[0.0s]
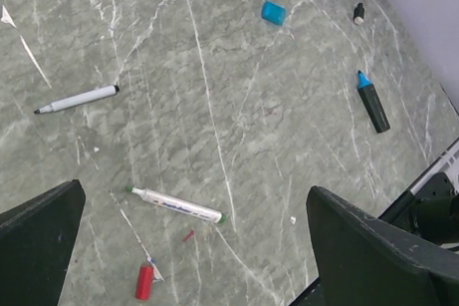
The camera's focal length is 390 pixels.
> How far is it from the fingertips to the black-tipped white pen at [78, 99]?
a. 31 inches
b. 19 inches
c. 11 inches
c
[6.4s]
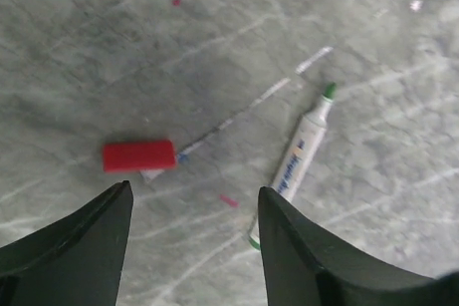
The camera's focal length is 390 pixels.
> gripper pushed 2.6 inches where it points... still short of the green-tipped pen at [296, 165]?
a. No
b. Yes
a
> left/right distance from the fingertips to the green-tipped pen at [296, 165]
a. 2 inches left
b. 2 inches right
b
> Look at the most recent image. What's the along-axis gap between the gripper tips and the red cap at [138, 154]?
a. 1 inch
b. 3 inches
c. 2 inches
a
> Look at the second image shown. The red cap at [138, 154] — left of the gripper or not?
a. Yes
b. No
a
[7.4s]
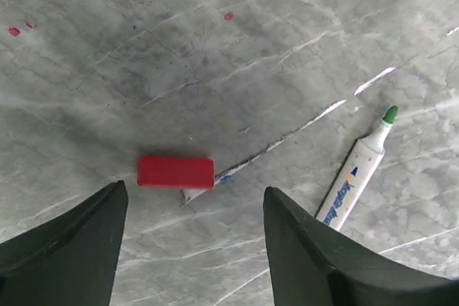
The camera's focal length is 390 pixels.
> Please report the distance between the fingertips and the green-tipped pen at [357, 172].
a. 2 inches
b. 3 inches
b
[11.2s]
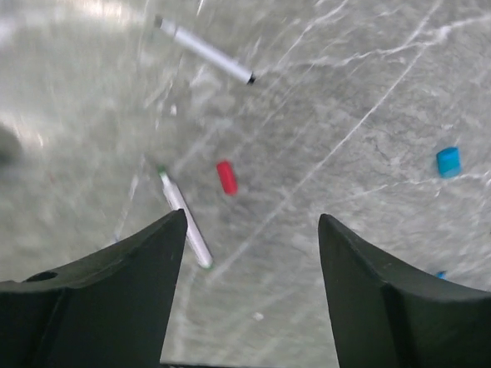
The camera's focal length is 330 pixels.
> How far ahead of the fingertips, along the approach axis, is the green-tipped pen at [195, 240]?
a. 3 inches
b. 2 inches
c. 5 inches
a
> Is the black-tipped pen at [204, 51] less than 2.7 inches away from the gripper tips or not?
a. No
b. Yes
a
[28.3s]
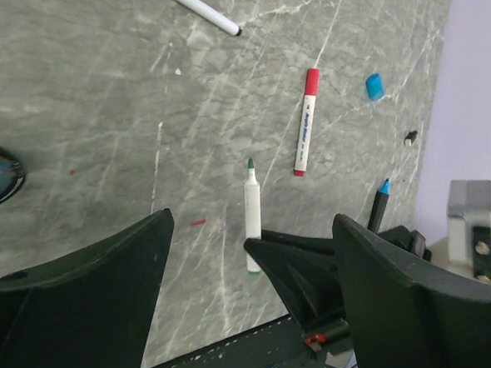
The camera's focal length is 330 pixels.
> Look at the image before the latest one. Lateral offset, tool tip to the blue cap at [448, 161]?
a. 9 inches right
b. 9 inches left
a
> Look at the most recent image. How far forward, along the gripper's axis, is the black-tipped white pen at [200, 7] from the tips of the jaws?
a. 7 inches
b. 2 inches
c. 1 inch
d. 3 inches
a
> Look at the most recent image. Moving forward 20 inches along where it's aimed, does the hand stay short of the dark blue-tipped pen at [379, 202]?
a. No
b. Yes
a
